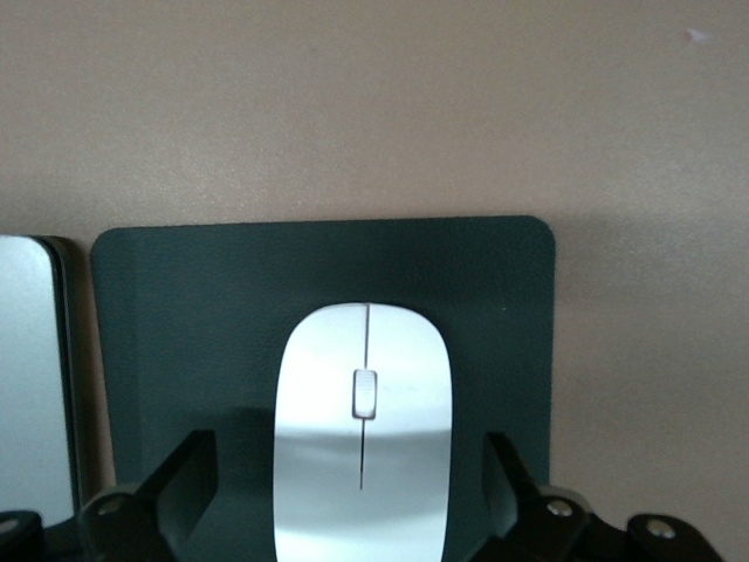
Which way and how far, on each of its three axes, should the hand travel to reach the mouse at [363, 426]?
right 0.5 cm, up 1.7 cm, back 1.3 cm
Tell me whether the phone at [40, 474] sits left of the fingers.
yes
Find the distance between the phone at [40, 474] and the camera.
15.5 cm
